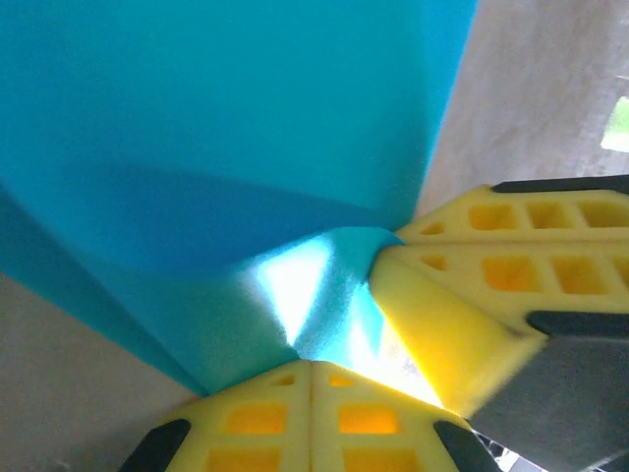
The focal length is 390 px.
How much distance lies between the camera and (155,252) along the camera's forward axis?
0.056 m

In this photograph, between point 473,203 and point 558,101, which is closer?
point 473,203

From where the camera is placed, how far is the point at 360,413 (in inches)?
2.83

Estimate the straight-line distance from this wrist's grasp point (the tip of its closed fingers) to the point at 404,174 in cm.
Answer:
5.5

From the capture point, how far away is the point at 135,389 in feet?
0.204

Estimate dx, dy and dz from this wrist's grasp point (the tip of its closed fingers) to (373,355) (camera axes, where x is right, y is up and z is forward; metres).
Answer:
(0.020, -0.002, 0.027)

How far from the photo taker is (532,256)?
8.0 centimetres

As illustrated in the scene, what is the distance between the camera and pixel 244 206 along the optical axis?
2.55 inches

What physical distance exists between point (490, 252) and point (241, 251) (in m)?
0.054

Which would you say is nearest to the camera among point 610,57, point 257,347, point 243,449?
point 243,449

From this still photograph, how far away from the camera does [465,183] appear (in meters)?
0.127

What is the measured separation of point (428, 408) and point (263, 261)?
0.130ft

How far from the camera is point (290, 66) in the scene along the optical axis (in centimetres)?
6.1

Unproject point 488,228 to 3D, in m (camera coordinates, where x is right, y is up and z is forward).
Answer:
(0.047, 0.003, 0.100)

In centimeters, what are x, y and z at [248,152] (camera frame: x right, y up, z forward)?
(-1.0, 1.4, 6.2)

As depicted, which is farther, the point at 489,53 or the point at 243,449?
the point at 489,53

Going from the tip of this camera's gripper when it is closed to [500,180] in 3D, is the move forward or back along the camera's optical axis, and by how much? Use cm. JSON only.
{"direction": "forward", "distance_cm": 5.6}

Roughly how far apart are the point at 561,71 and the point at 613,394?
14.0 cm

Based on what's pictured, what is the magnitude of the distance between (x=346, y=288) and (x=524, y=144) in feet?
0.366

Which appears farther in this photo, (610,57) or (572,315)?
(610,57)

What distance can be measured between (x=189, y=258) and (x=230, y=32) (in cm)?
3.3

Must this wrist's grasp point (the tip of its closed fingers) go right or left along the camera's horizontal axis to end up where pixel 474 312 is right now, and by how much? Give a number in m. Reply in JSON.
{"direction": "right", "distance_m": 0.031}

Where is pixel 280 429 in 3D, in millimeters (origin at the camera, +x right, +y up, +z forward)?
(-5, -34, 69)

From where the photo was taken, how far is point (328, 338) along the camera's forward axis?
0.097m

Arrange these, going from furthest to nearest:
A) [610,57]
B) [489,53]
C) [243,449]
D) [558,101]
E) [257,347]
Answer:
[610,57], [558,101], [489,53], [257,347], [243,449]

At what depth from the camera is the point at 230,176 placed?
0.061 metres

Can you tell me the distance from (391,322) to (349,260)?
0.75 inches
